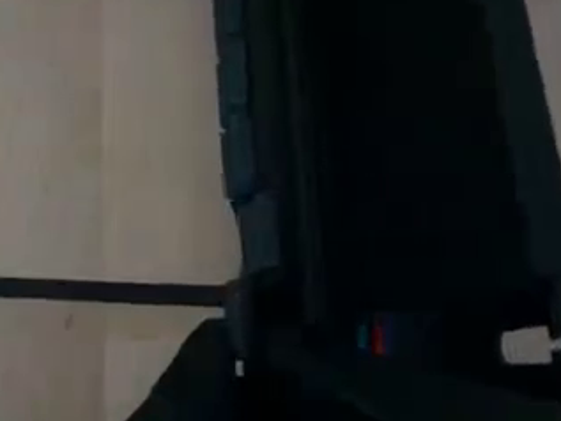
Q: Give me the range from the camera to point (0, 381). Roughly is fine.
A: 14 cm
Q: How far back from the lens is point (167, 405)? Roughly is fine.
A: 7 cm
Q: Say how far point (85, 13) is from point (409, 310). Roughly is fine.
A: 13 cm
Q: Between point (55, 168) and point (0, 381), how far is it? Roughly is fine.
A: 6 cm
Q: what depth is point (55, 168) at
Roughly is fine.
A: 16 cm
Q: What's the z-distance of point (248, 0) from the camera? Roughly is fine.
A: 13 cm
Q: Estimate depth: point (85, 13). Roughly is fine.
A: 17 cm
